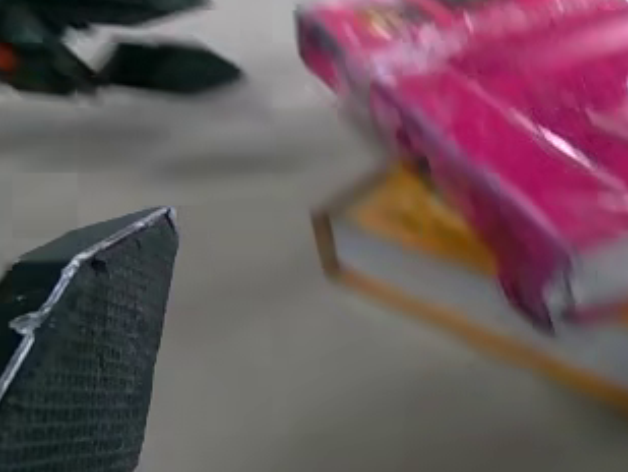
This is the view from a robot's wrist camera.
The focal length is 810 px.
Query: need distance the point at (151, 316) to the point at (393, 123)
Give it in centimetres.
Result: 17.4 centimeters
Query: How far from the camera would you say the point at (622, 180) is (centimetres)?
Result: 19.5 centimeters
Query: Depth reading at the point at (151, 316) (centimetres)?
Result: 9.5 centimeters
